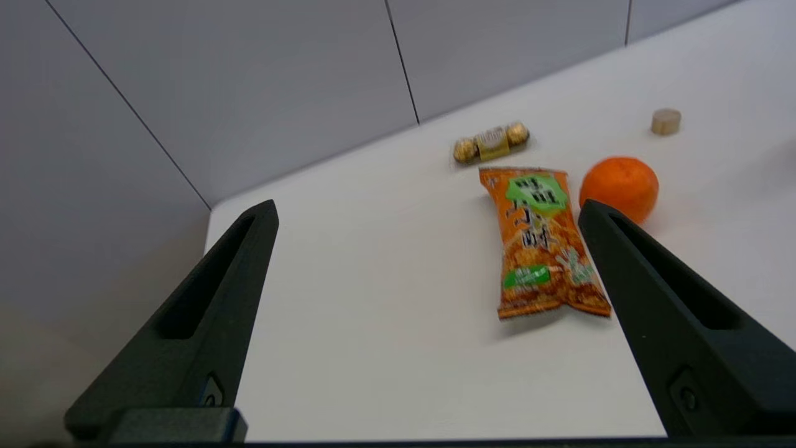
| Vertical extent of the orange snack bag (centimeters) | 5 |
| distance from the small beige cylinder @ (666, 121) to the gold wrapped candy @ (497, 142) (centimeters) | 21 |
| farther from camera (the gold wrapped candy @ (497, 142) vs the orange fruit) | gold wrapped candy |
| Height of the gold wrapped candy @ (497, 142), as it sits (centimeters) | 3 |
